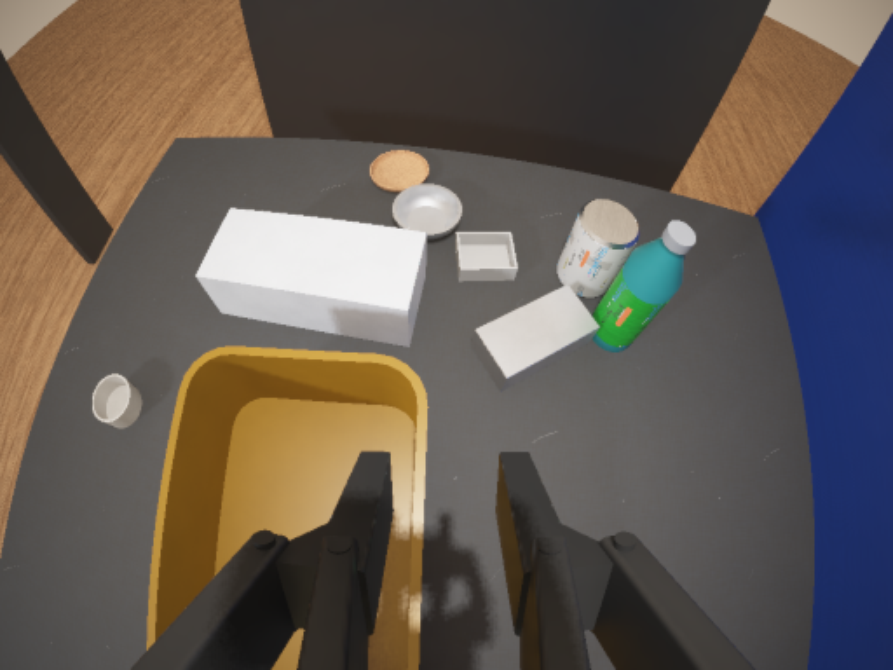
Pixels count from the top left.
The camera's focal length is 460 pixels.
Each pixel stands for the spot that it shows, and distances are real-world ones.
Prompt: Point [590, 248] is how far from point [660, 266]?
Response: 10.2 centimeters

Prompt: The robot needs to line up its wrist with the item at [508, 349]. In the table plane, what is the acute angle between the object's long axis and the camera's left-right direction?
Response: 29 degrees

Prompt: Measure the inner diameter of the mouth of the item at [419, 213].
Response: 8.1 centimeters

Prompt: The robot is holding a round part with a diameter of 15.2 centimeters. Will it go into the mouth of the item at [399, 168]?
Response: No

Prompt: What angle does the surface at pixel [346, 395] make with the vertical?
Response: 1 degree

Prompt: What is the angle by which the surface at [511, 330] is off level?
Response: 0 degrees

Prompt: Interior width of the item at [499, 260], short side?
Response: 5.2 centimeters

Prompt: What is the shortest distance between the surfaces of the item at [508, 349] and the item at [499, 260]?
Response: 5.2 centimeters

